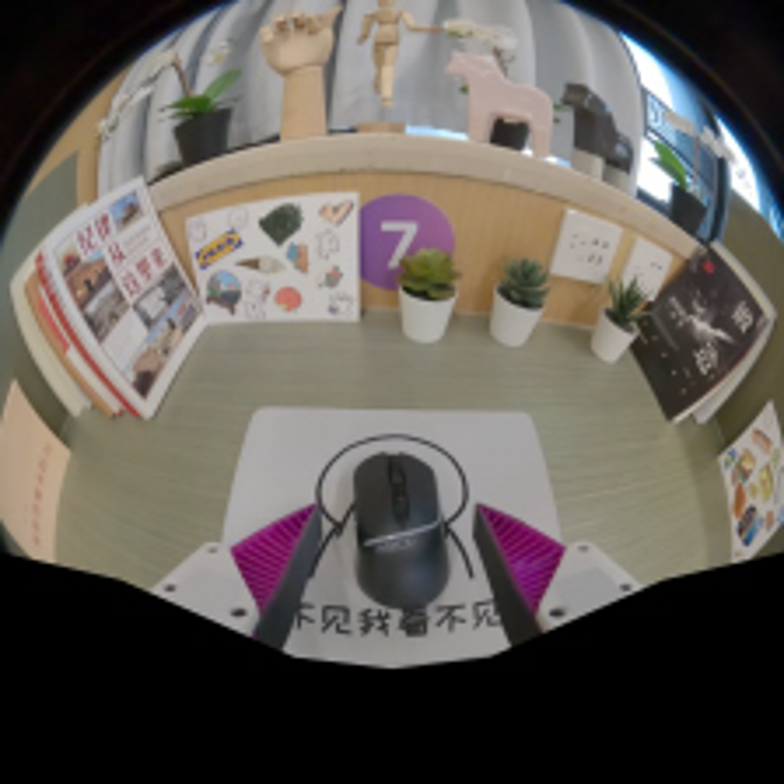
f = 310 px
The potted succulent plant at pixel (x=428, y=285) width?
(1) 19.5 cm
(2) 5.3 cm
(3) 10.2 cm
2
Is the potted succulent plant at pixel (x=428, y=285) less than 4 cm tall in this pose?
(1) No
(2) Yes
1
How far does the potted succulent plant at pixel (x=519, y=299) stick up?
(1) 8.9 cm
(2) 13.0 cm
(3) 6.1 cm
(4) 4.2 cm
1
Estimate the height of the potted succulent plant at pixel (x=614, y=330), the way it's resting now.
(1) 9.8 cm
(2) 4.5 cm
1
